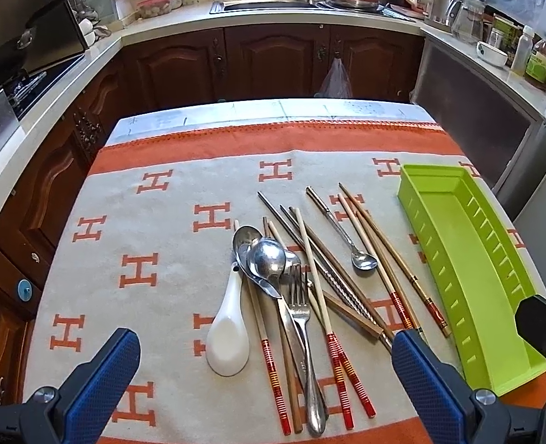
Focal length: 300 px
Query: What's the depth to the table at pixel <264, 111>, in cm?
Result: 54.4 centimeters
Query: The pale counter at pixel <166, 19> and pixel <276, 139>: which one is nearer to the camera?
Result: pixel <276, 139>
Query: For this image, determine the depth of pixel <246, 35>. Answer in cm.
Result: 86.9 centimeters
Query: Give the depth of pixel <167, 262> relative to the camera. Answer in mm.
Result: 320 millimeters
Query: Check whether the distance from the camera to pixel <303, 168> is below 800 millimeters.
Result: yes
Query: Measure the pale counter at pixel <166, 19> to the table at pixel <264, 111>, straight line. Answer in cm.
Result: 73.7 centimeters
